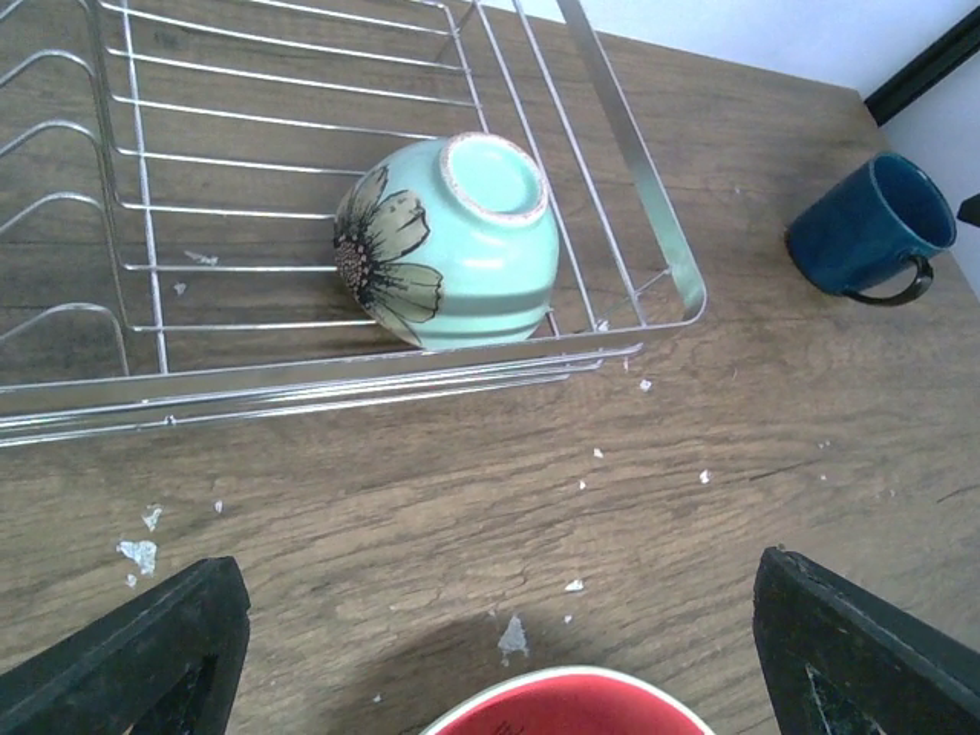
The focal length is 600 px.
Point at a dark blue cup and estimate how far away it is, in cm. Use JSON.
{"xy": [882, 221], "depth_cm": 43.4}
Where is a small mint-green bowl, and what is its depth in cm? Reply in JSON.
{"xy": [447, 230], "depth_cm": 26.0}
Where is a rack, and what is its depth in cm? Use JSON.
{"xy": [172, 297], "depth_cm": 27.9}
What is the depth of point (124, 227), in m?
0.283
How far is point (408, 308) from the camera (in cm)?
27.5
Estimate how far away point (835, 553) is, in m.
0.388
